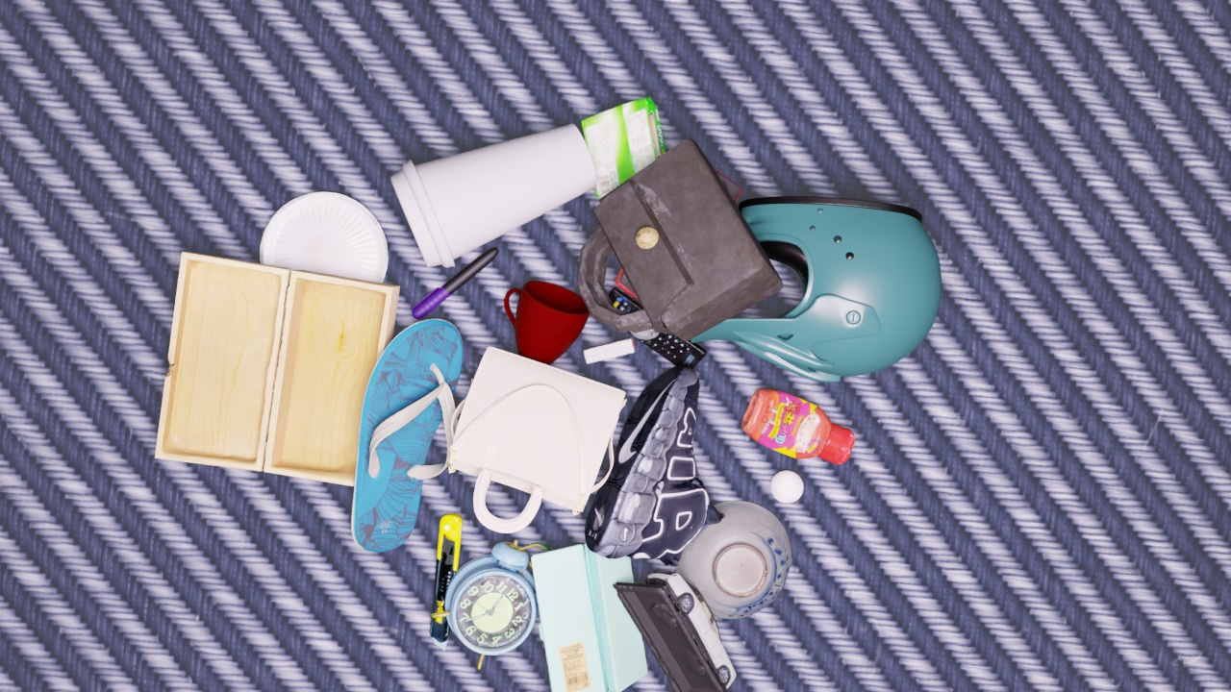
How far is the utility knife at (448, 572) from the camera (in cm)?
110.2
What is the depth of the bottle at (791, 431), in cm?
109.3
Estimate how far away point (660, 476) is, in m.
1.014
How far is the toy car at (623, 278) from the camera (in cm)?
107.9
